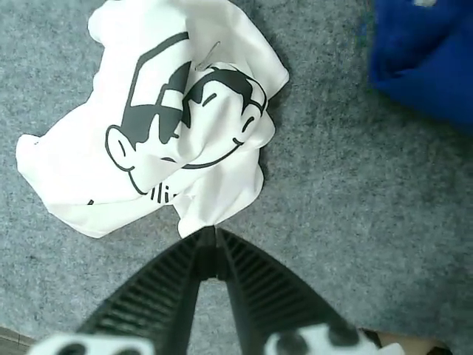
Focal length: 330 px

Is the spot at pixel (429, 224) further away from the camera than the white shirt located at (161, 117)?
Yes
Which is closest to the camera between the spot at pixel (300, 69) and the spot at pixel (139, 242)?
The spot at pixel (300, 69)
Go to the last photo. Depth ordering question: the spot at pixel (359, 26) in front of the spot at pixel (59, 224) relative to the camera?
Yes
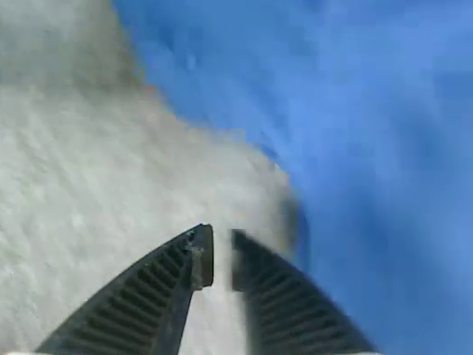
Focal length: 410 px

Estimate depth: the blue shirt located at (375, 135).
Around 0.171 m
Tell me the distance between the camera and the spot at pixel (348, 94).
Around 0.164 m
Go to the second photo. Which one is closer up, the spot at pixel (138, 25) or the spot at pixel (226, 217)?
The spot at pixel (138, 25)
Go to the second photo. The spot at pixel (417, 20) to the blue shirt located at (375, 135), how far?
Around 0.046 m
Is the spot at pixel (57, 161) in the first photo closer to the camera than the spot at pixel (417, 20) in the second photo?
No
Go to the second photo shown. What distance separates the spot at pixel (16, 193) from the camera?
Around 0.180 m
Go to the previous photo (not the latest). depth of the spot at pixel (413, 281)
Around 0.241 m
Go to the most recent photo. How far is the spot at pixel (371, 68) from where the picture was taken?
Around 0.160 m
